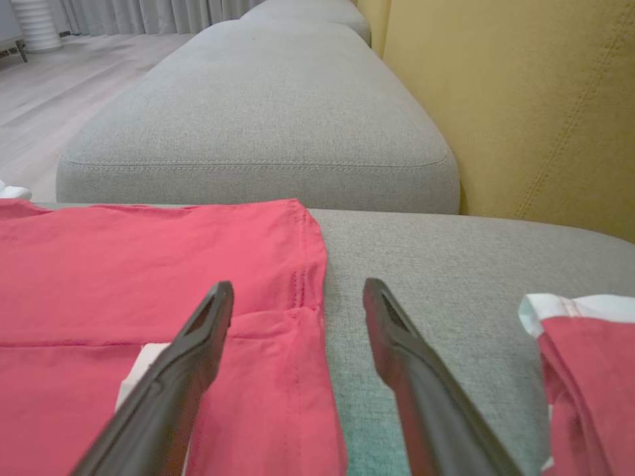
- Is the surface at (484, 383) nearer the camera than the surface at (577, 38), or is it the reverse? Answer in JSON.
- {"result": "surface at (484, 383)"}
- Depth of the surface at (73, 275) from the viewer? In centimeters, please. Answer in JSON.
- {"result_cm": 17.5}
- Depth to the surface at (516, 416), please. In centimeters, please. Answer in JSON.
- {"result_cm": 13.3}
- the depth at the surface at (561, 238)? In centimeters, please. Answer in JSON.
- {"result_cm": 27.2}
